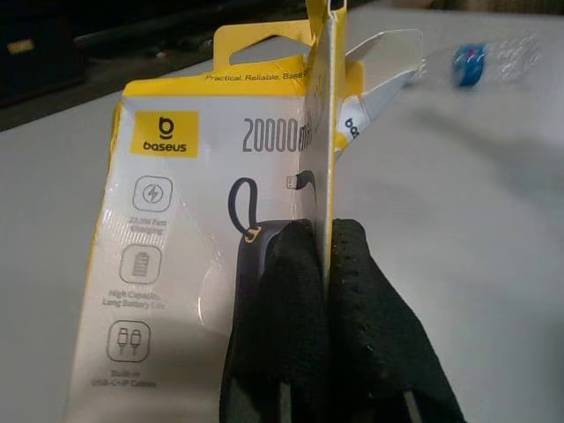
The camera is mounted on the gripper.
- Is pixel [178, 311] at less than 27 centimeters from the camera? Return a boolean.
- true
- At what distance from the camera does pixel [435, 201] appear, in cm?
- I'd estimate 27.8 centimeters.
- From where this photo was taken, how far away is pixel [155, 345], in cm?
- 10.8 centimeters from the camera.
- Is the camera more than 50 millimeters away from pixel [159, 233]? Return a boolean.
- true
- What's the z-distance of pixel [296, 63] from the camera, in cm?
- Roughly 13.0 centimeters from the viewpoint.
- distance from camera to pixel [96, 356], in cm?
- Approximately 10.5 centimeters.
